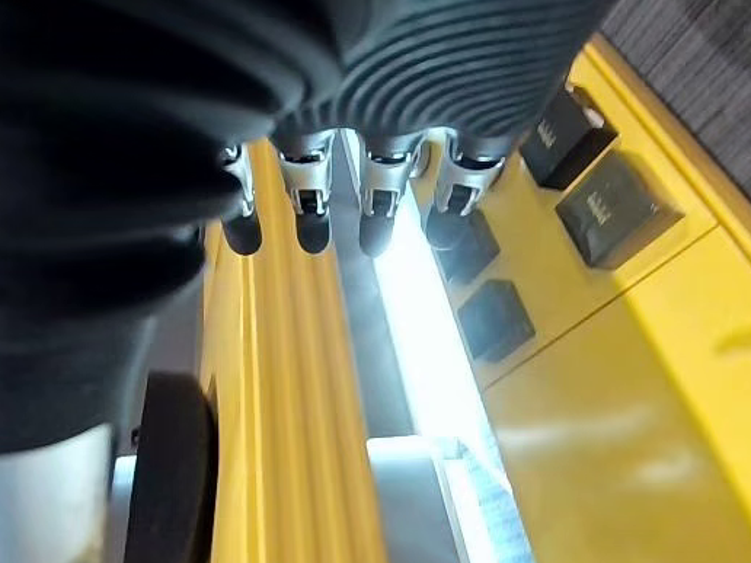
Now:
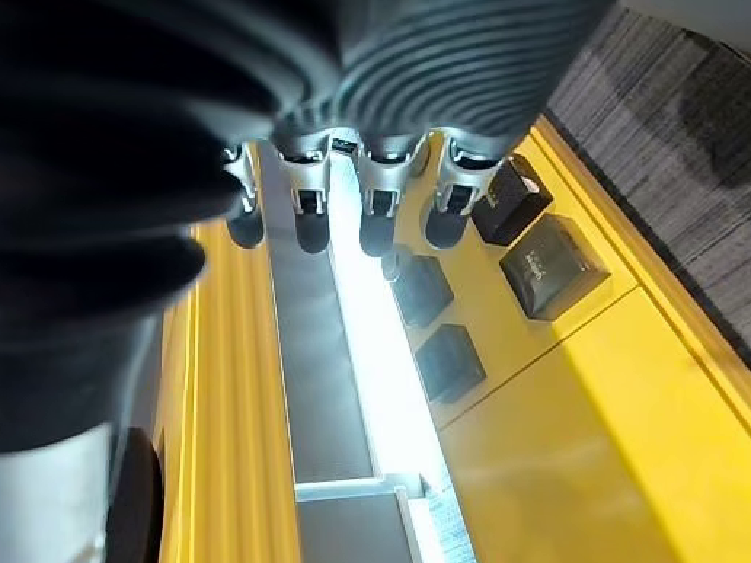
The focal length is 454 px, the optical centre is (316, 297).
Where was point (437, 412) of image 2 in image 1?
[480, 371]
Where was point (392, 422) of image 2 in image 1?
[429, 384]
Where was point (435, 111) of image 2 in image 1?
on the gripper
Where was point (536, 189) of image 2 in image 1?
[599, 123]
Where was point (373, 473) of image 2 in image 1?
[413, 431]
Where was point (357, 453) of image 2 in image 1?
[396, 412]
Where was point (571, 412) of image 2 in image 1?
[633, 368]
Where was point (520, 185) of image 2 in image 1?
[581, 119]
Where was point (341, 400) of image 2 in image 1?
[376, 362]
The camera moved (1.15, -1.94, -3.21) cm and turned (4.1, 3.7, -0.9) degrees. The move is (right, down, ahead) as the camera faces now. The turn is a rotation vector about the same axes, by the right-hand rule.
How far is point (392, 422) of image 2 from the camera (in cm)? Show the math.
Same point in image 1: (429, 384)
Lens distortion: small
Without the rotation = (429, 384) rotated by (-4.1, -3.7, 0.9) degrees = (398, 418)
Shift in x = 398 - 392 = 6 px, too small to triangulate
Depth ~ 121.6 cm
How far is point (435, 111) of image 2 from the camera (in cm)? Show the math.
Same point in image 1: it moves with the camera, so can't triangulate
Depth ~ 8.8 cm
